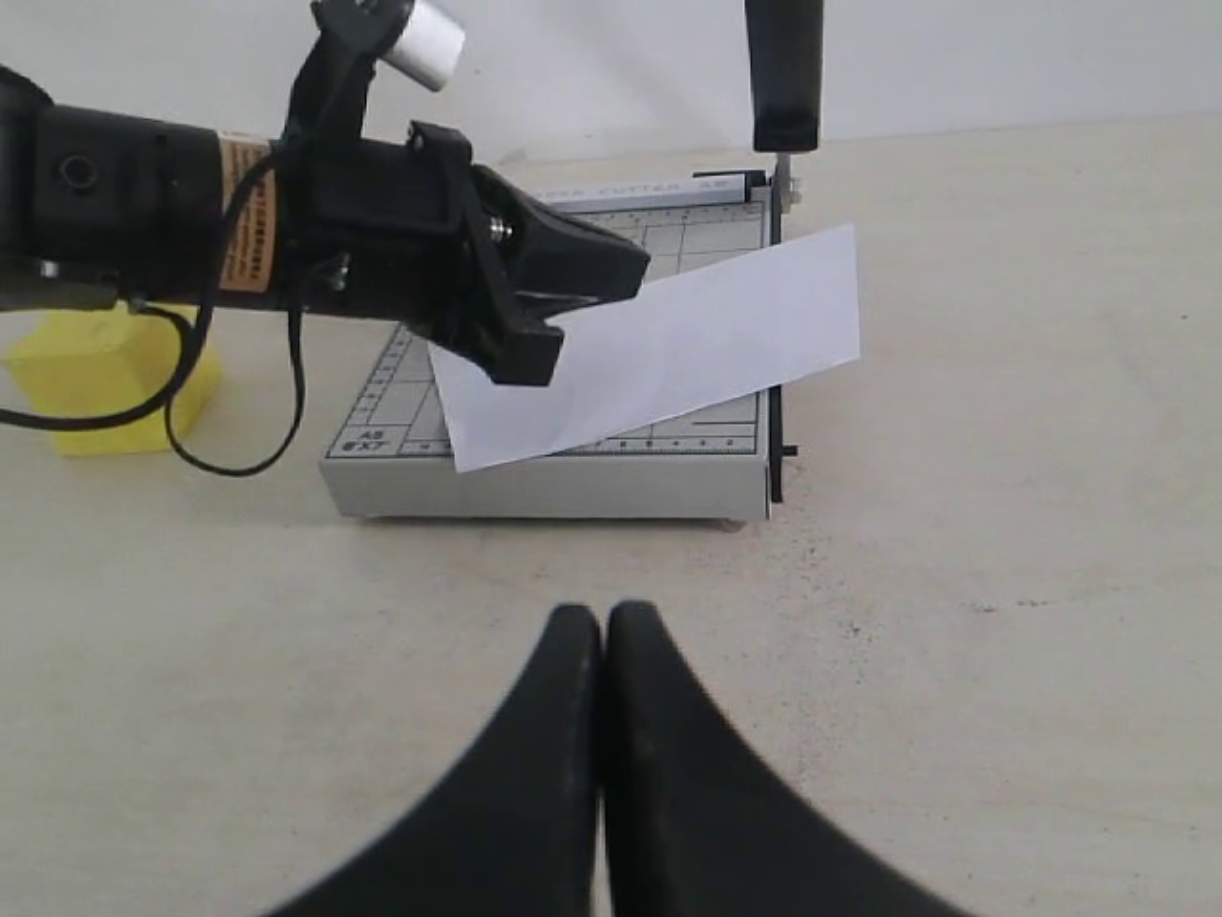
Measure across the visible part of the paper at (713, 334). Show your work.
Real size ≈ 18.3 cm
Endpoints: (445, 414), (858, 292)
Size in pixels = √((858 − 445)² + (414 − 292)²) = 431 px
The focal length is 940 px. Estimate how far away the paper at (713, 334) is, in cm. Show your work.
Distance = focal length × real size ÷ size in pixels = 940 × 18.3 ÷ 431 = 39.9 cm
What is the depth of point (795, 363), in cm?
37.7
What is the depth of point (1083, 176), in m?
0.540
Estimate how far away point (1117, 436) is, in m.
0.374
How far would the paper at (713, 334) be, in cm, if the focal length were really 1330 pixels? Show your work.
Distance = focal length × real size ÷ size in pixels = 1330 × 18.3 ÷ 431 = 56.5 cm
